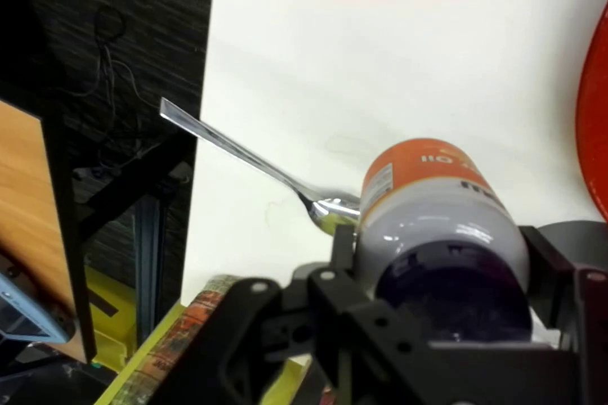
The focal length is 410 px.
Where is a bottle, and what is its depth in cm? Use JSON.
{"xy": [441, 252], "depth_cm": 12.4}
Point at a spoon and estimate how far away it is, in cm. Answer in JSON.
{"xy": [334, 207], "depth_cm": 30.8}
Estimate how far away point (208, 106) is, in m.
0.295
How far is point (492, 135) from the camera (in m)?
0.242
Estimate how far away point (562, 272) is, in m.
0.130
